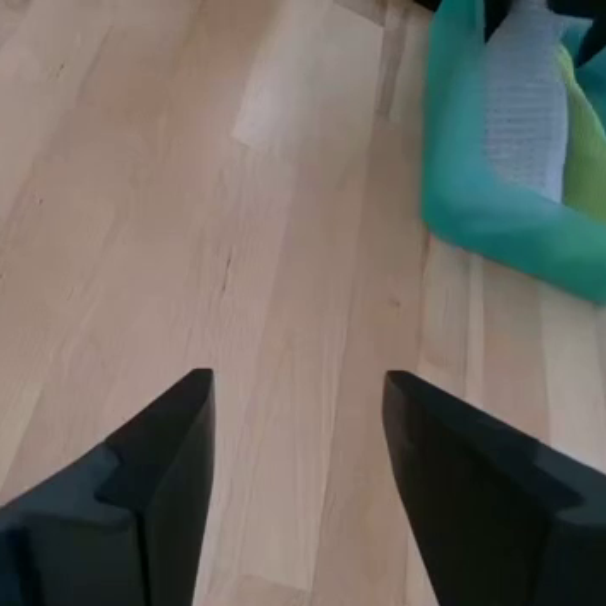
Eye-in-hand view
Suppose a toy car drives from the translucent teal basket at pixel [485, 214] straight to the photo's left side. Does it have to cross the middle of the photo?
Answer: yes
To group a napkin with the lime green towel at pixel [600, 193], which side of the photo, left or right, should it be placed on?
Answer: right
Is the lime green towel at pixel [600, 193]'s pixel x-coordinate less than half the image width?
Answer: no
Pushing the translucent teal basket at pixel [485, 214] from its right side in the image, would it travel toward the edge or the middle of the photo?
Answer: the middle
